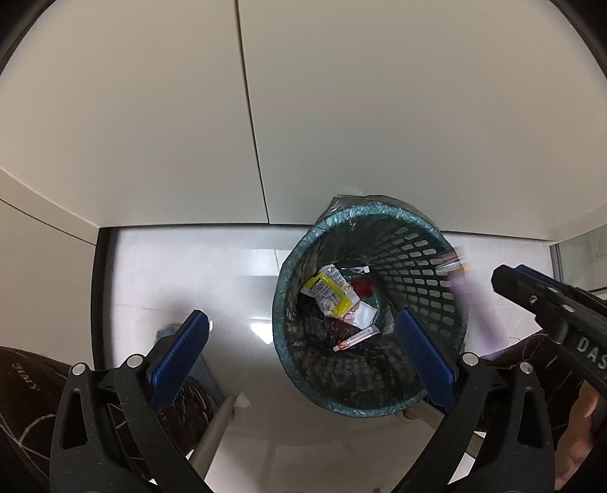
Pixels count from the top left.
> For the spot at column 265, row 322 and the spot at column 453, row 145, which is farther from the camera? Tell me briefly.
The spot at column 265, row 322 lies farther out.
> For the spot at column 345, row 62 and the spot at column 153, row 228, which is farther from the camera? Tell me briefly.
The spot at column 153, row 228 lies farther out.
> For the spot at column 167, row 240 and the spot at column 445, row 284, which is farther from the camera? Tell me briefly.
The spot at column 167, row 240 lies farther out.
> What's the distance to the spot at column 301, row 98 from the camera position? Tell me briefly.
5.9 inches or so.
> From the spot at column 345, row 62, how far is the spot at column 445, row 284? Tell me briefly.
12.9 inches
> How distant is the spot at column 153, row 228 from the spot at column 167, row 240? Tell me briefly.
2.3 inches or so.
